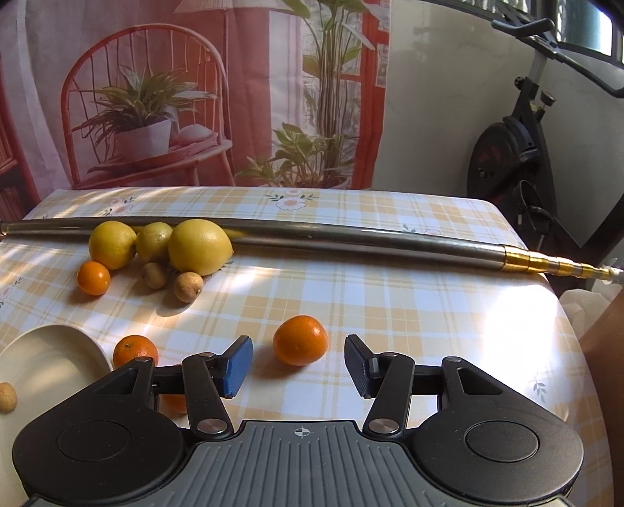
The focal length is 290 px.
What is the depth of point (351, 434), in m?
0.055
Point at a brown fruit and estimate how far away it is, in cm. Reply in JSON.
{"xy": [189, 284], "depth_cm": 24.5}
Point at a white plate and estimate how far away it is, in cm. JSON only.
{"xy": [59, 363], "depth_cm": 19.2}
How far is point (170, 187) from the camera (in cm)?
44.4
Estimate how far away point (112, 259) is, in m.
0.262
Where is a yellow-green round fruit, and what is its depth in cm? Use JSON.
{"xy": [200, 247], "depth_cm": 25.3}
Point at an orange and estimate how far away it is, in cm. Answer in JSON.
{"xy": [300, 342], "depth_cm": 19.5}
